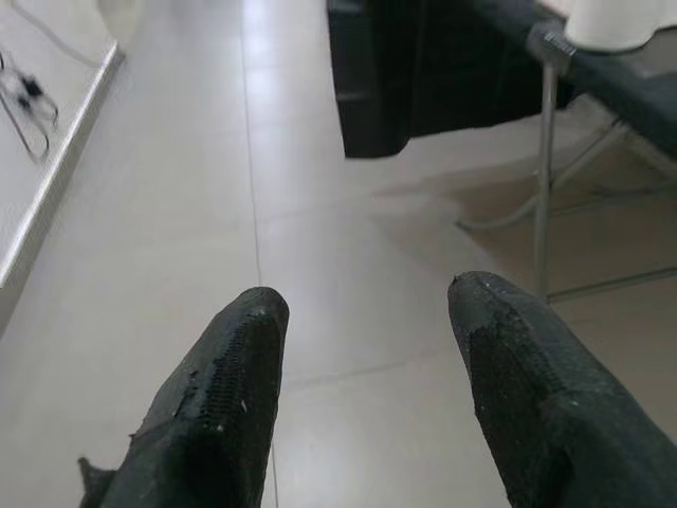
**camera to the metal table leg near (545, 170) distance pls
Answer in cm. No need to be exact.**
That's 72 cm.

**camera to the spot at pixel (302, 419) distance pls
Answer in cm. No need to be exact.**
That's 78 cm.

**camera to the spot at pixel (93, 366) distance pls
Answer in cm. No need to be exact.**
That's 87 cm.

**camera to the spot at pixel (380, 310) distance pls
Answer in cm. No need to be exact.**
That's 91 cm.

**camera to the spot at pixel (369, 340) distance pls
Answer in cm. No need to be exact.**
That's 87 cm.

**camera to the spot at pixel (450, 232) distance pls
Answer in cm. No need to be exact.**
That's 104 cm.

